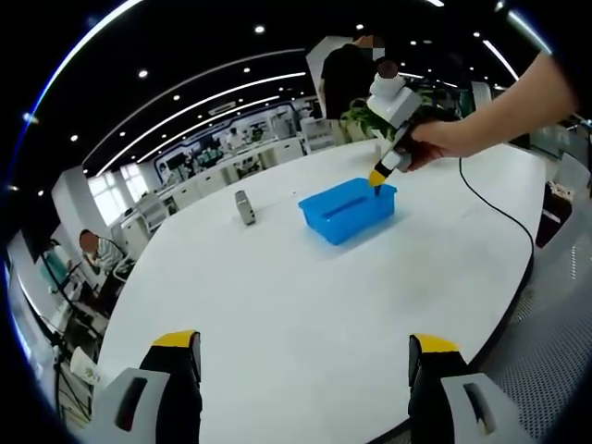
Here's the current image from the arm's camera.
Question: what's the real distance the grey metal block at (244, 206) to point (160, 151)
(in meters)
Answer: 6.303

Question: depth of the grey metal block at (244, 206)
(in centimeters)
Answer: 46.0

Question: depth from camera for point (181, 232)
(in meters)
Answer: 0.621

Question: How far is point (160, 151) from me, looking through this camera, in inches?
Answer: 167.0

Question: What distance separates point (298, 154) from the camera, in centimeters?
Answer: 257.8

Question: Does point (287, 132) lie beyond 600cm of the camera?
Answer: no

